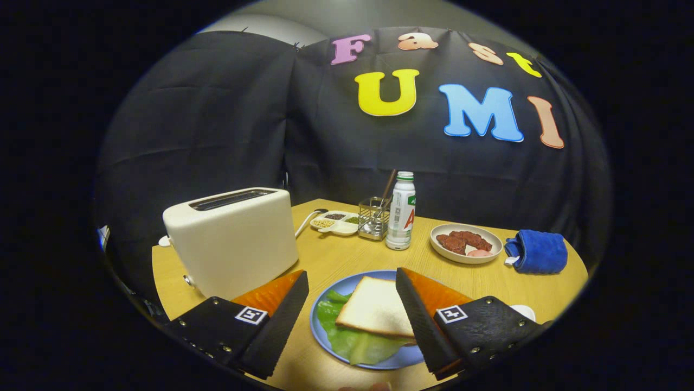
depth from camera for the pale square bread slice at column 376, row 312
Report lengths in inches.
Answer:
6.9
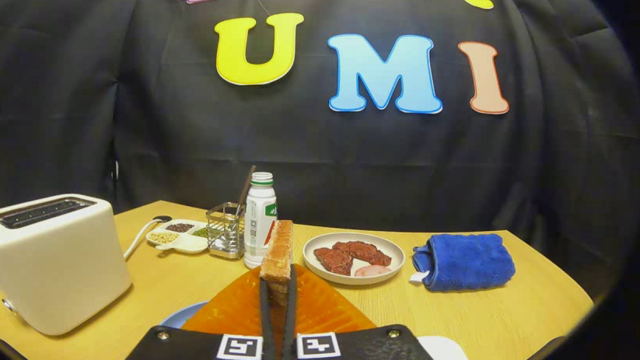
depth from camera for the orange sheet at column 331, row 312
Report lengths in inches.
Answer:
3.7
